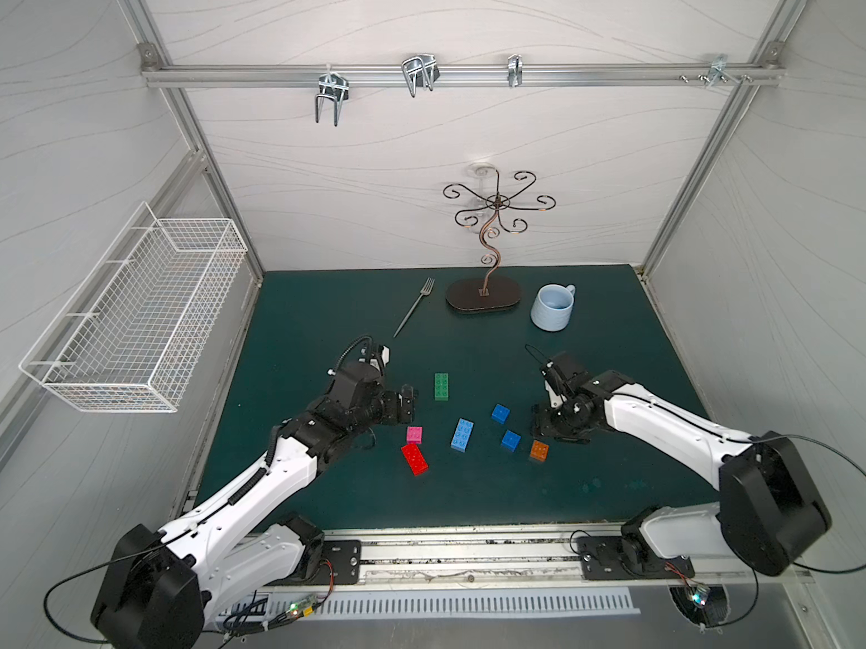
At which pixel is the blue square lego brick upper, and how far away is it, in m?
(500, 413), 0.926 m
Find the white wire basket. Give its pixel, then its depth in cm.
(130, 339), 68.8 cm
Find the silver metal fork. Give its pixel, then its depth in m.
(428, 286), 1.193 m
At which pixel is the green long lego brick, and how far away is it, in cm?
(441, 379), 98.4 cm
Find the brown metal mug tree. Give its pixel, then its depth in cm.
(475, 294), 116.8 cm
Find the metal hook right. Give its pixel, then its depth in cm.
(718, 69), 78.6 cm
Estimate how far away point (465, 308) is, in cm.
113.5
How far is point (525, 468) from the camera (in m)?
0.87
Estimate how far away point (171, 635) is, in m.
0.39
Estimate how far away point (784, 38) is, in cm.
78.0
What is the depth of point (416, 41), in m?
0.78
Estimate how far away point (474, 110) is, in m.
0.90
